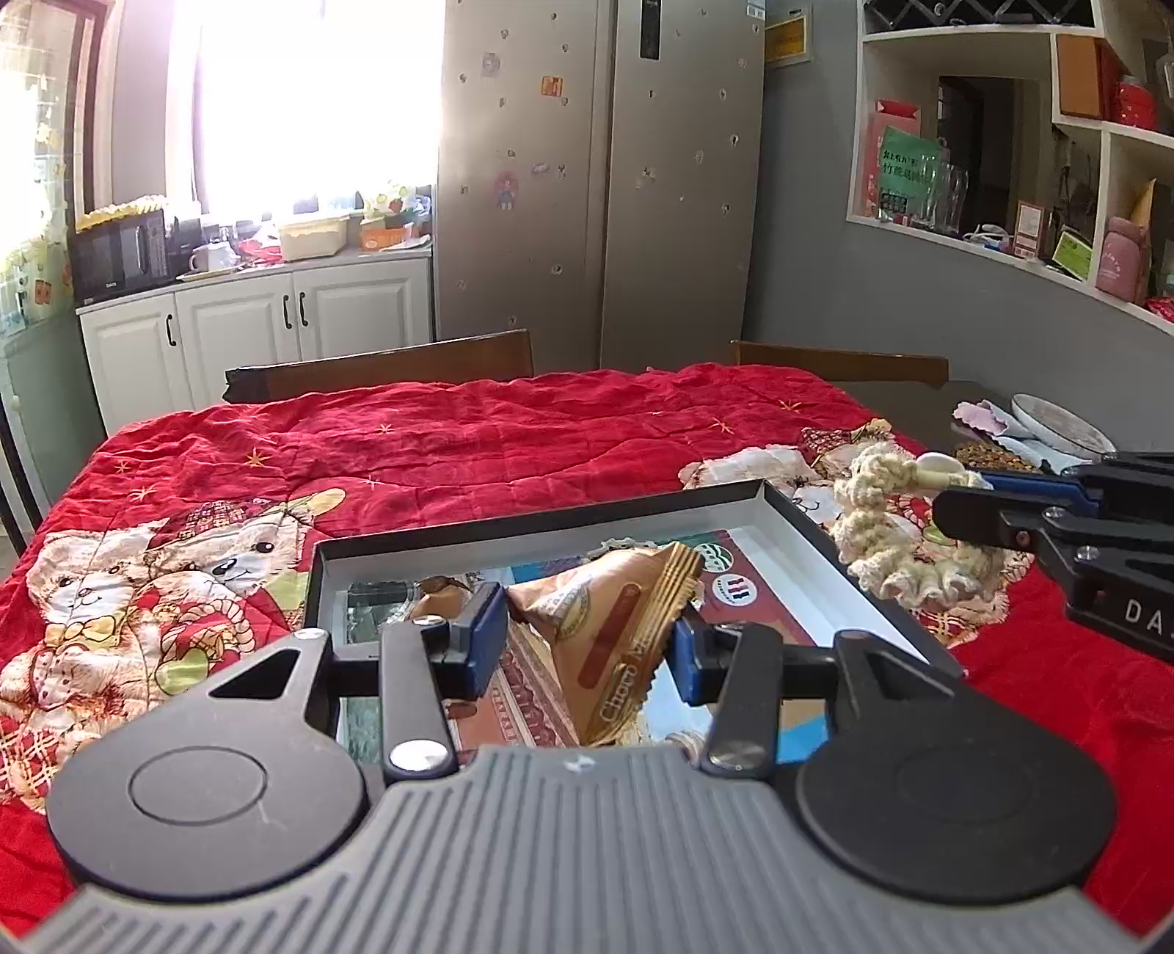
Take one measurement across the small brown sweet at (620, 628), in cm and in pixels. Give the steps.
True span ≈ 3.8 cm
Opposite edges: (597, 559), (644, 697)
Span in the image = √((644 − 597)² + (697 − 559)²) = 146 px
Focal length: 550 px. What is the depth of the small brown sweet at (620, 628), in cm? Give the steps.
Distance from the camera = focal length × true span / span in the image = 550 × 3.8 / 146 = 14.3 cm
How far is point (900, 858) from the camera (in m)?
0.04
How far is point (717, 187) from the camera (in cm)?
137.5
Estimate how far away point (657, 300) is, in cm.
148.3
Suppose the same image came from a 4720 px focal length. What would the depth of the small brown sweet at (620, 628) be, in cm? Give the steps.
Distance from the camera = focal length × true span / span in the image = 4720 × 3.8 / 146 = 122.8 cm
